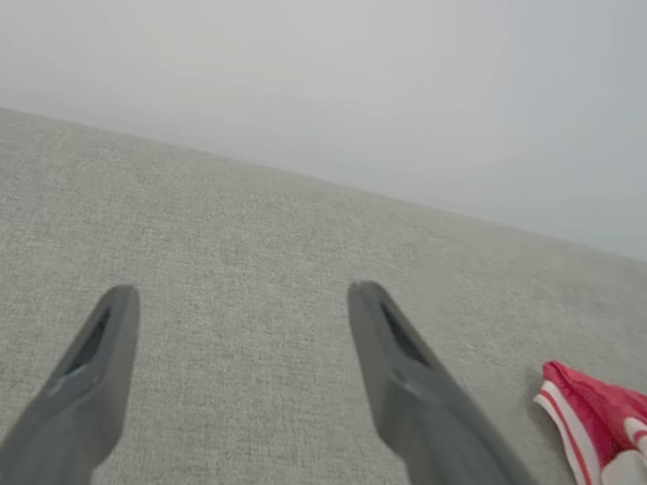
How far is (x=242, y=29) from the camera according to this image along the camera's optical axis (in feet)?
1.60

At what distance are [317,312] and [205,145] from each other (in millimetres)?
327

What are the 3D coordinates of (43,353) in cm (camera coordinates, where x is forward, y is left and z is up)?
(20.4, 11.5, -4.6)

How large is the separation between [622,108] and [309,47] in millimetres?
368

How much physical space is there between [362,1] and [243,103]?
0.491ft

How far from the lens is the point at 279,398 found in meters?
0.23

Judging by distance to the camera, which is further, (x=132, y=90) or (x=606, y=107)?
(x=606, y=107)

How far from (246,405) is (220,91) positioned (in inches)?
14.93

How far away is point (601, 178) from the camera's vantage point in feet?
2.25

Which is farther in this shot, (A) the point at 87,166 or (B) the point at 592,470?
(A) the point at 87,166

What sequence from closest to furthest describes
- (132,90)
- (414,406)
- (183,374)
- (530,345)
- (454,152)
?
(414,406) < (183,374) < (530,345) < (132,90) < (454,152)

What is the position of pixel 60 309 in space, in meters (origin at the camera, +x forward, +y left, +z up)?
(0.224, 0.118, -0.031)

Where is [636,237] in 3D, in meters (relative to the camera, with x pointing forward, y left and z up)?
(0.759, -0.411, 0.008)

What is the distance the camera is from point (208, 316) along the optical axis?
25.0cm

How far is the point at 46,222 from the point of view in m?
0.27

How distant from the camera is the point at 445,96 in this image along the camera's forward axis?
0.58m

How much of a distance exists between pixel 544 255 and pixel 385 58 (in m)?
0.25

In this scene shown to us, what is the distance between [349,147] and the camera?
0.59 metres

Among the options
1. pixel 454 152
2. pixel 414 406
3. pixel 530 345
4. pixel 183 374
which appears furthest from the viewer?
pixel 454 152

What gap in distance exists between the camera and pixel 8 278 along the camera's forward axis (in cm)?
22.8

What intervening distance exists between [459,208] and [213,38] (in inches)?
14.04

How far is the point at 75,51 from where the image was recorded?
0.47m
